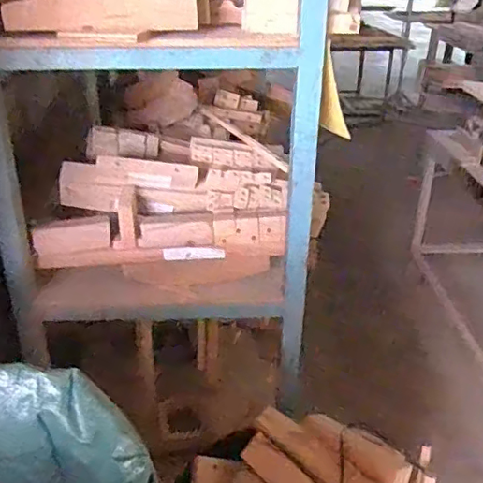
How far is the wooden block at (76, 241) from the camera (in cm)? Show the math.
Edges: (32, 243), (110, 229)
True size ~ 19.3 cm
Size in the image = sqrt((110 - 32)**2 + (243 - 229)**2) = 79 px
Focal length ~ 550 px
Depth = focal length * true size / size in the image = 550 * 19.3 / 79 = 134.4 cm
